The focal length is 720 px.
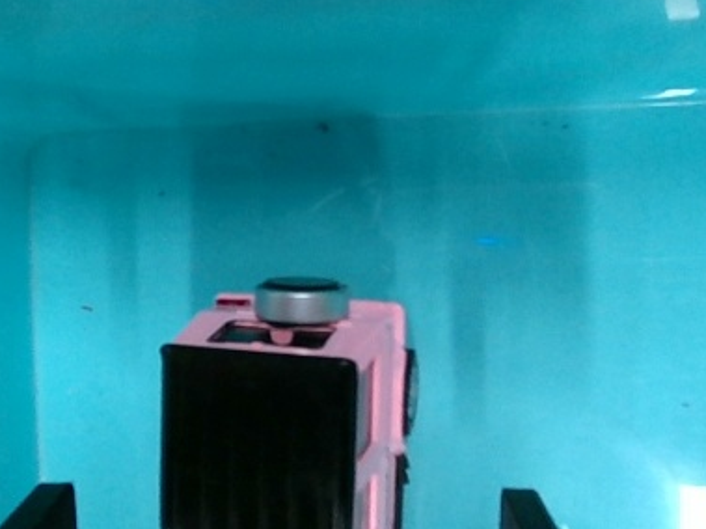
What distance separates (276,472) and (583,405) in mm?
82

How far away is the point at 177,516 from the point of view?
15.2cm

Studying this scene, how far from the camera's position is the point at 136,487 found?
0.21 meters

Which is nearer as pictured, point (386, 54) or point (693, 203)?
point (386, 54)

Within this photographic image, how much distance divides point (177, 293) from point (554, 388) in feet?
0.34

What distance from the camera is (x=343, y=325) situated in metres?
0.16

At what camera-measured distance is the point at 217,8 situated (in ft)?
0.36

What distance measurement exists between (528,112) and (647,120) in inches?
1.11

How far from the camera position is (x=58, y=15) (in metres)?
0.11

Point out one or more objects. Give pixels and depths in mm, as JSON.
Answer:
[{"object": "jeep", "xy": [282, 520], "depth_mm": 147}]

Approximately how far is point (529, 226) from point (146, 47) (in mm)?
102

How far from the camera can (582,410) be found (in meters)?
0.18

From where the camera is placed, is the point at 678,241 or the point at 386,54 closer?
the point at 386,54

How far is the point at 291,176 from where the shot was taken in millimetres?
193

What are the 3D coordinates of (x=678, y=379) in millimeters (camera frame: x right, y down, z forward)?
(79, 28, 177)

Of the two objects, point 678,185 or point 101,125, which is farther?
point 101,125

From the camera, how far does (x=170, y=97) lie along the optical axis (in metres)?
0.17

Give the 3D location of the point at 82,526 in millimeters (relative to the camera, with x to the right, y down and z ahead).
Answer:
(-80, 78, 214)
